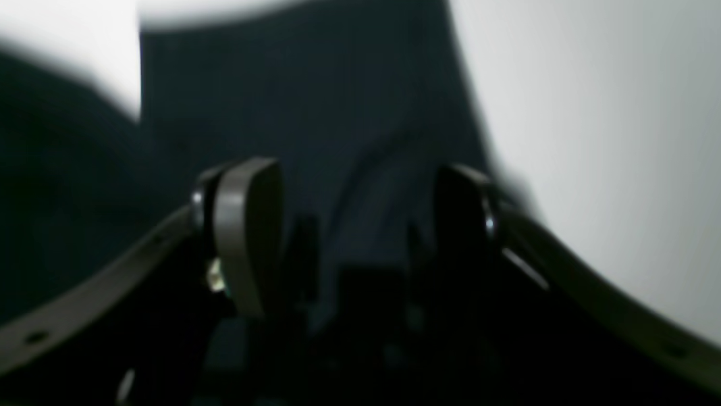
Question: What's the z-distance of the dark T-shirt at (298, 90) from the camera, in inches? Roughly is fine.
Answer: Around 8 inches

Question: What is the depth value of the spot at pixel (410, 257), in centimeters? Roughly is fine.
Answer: Around 22 centimeters

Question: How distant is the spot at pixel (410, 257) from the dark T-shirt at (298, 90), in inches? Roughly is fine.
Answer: Around 5 inches

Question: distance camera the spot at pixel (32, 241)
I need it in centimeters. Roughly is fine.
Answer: Around 18 centimeters

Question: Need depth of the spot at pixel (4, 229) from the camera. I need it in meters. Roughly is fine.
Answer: Around 0.17 meters

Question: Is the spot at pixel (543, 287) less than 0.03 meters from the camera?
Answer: No

